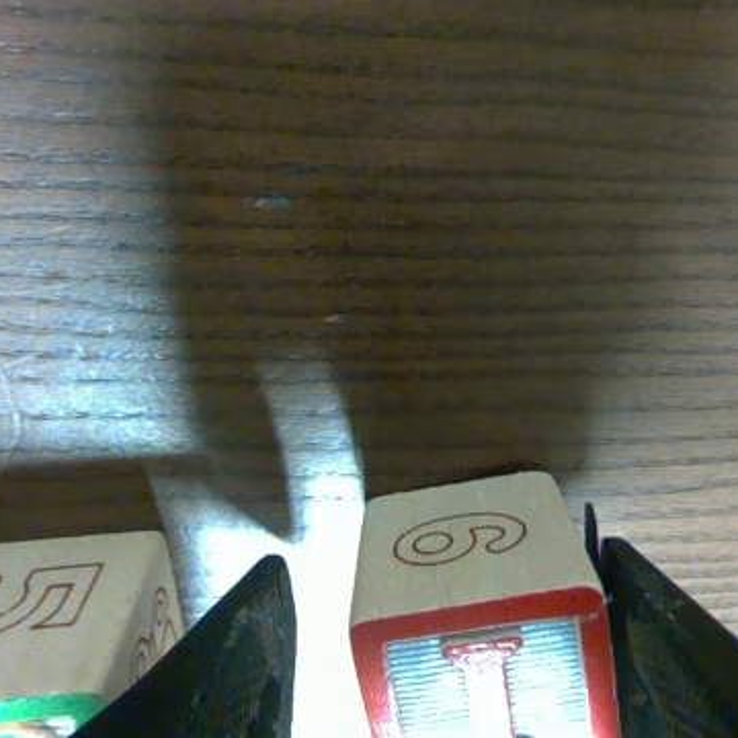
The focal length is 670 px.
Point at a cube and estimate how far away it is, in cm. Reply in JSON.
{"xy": [480, 626], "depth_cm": 7.9}
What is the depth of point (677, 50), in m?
0.085
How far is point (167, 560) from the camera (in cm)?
10.1
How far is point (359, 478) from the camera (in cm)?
10.3
